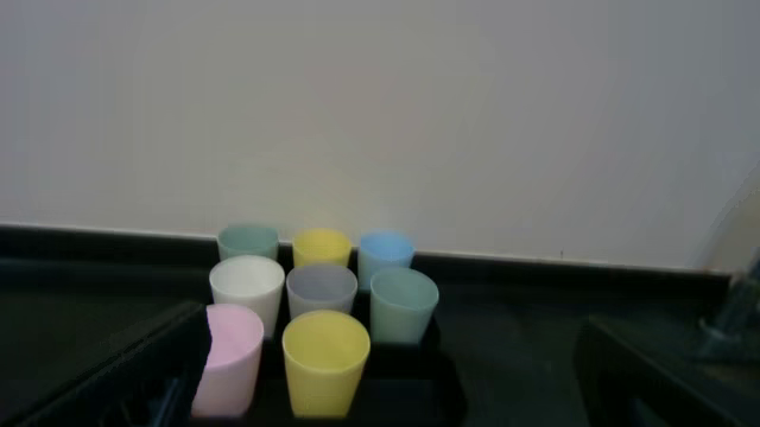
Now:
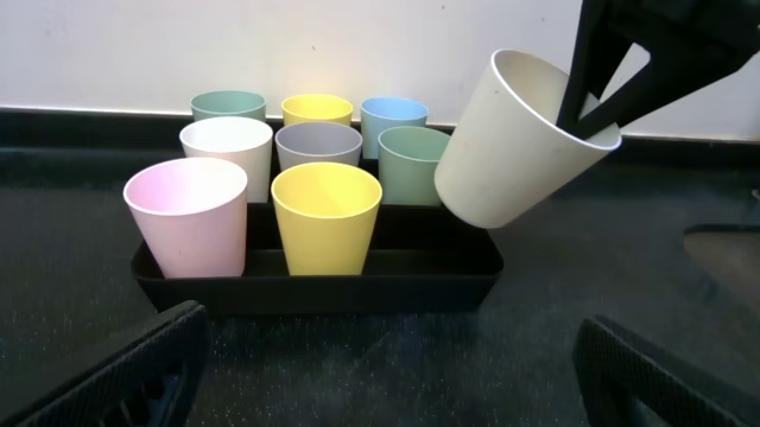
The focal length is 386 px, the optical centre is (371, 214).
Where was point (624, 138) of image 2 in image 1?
[589, 266]
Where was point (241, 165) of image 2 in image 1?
[258, 311]
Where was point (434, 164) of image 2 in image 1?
[414, 311]
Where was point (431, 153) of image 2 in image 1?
[413, 299]
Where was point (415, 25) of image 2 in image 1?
[405, 180]
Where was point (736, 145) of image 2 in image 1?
[685, 277]
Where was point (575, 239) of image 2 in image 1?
[537, 371]
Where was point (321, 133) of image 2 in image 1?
[323, 277]
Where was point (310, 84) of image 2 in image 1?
[317, 221]
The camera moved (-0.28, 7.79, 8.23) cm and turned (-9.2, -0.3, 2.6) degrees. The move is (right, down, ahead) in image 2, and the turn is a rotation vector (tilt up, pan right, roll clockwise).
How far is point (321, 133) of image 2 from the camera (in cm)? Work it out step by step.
Same point in image 1: (323, 277)
Lens distortion: small
With the camera's turn undone = (323, 277) rotated by (9.2, 0.3, -2.6) degrees = (327, 216)
Parallax in y = 216 - 133 = 83 px
Pixels from centre = 216 - 214 = 2 px
Depth = (focal length * move down - pixels from centre * move ahead) / parallax = (386 * 7.79 - 2 * 8.23) / 83 = (3006.94 - 16.46) / 83 = 2990.48 / 83 = 36.0 cm
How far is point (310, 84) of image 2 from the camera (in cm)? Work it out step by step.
Same point in image 1: (317, 221)
Lens distortion: small
With the camera's turn undone = (317, 221) rotated by (9.2, 0.3, -2.6) degrees = (318, 161)
Parallax in y = 161 - 84 = 77 px
Pixels from centre = 161 - 214 = -53 px
Depth = (focal length * move down - pixels from centre * move ahead) / parallax = (386 * 7.79 - (-53) * 8.23) / 77 = (3006.94 - (-436.19)) / 77 = 3443.13 / 77 = 44.7 cm
